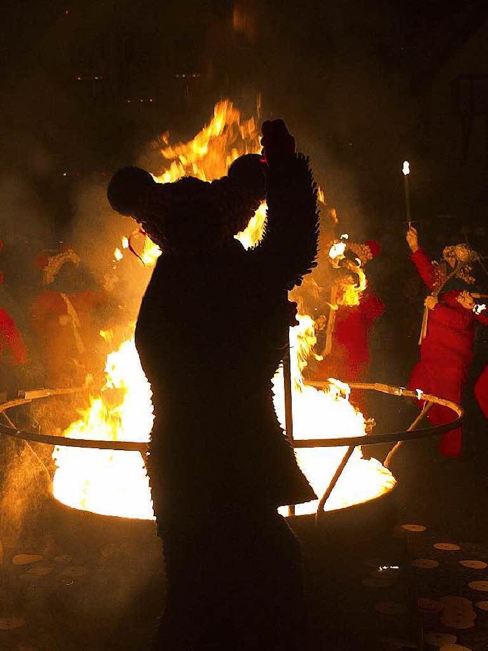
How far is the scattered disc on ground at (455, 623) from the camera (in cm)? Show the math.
Endpoints: (442, 624), (474, 624)
Real size ≈ 15.6 cm
Apparent size = 474 − 442 = 32 px
Focal length ≈ 690 px
Distance = focal length × real size / apparent size = 690 × 15.6 / 32 = 336.4 cm
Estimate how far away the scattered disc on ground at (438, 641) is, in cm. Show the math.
Endpoints: (425, 639), (456, 641)
Real size ≈ 14.4 cm
Apparent size = √((456 − 425)² + (641 − 639)²) = 31 px
Distance = focal length × real size / apparent size = 690 × 14.4 / 31 = 320.5 cm
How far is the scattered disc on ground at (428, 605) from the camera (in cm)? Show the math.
Endpoints: (418, 604), (441, 606)
Real size ≈ 11.7 cm
Apparent size = √((441 − 418)² + (606 − 604)²) = 23 px
Distance = focal length × real size / apparent size = 690 × 11.7 / 23 = 351.0 cm
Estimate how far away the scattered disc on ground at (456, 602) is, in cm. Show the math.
Endpoints: (440, 601), (472, 602)
Real size ≈ 16.3 cm
Apparent size = √((472 − 440)² + (602 − 601)²) = 32 px
Distance = focal length × real size / apparent size = 690 × 16.3 / 32 = 351.5 cm
